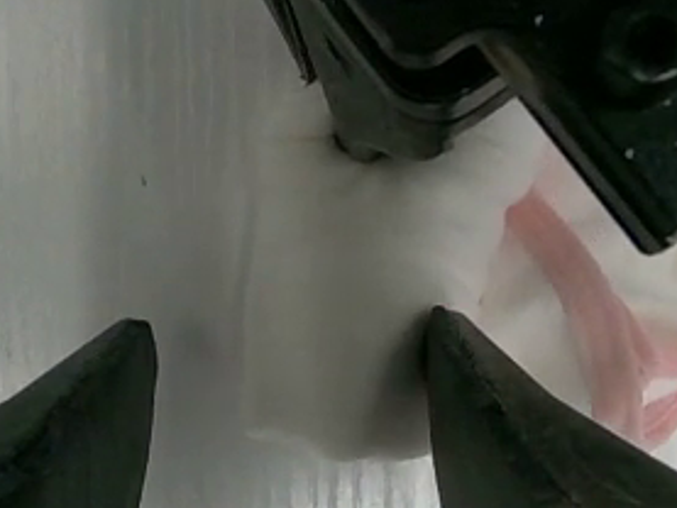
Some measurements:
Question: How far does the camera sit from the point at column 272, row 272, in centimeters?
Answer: 17 centimeters.

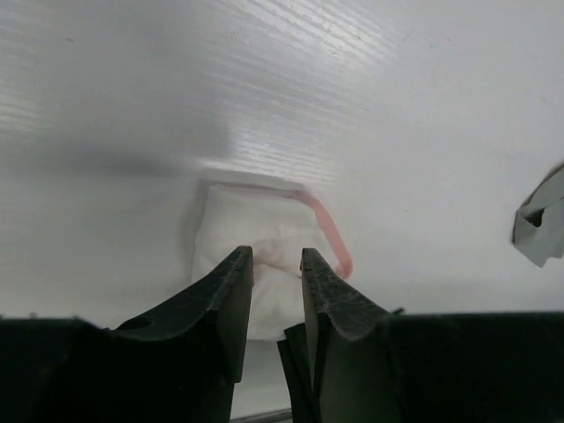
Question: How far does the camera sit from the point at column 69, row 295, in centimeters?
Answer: 18 centimeters.

